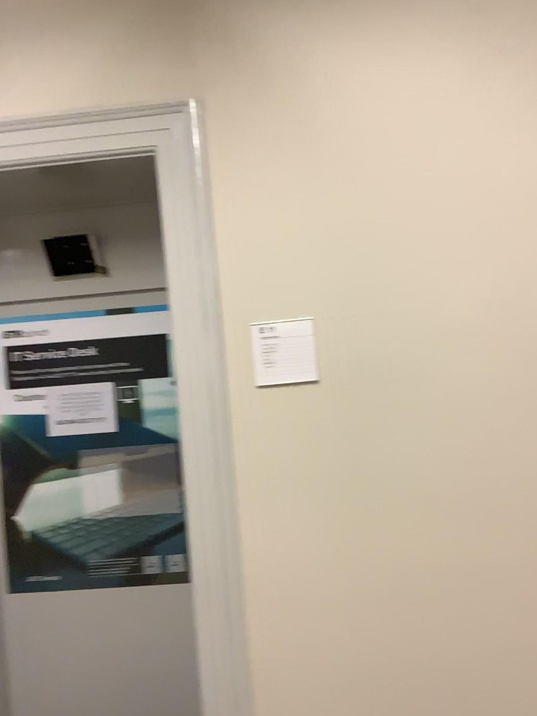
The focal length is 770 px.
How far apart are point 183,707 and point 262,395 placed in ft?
5.04

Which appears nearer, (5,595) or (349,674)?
(349,674)

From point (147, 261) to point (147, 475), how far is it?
2.96ft

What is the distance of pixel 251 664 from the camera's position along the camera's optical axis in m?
2.58

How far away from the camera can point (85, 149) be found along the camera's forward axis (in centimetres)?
262

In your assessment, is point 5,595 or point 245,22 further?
point 5,595

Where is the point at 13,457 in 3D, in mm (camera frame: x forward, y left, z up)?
(3354, 1097, -428)

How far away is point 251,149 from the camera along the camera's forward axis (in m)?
2.61

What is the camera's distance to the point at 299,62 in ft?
8.52

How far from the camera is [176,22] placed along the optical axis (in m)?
2.65

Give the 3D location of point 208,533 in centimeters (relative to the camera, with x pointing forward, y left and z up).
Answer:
(256, 20, -58)

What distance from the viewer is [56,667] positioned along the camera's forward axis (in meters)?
3.32

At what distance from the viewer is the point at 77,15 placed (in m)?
2.69

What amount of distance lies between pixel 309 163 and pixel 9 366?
1.63m

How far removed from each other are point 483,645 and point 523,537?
1.24 ft

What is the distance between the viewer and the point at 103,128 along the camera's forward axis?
2.63m

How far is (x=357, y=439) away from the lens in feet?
8.36

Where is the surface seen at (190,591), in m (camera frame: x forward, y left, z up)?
(2.74, 0.28, -0.83)

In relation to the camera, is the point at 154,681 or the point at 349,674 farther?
the point at 154,681

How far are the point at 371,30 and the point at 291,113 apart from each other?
1.26 ft

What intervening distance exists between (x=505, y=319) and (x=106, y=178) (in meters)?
1.55
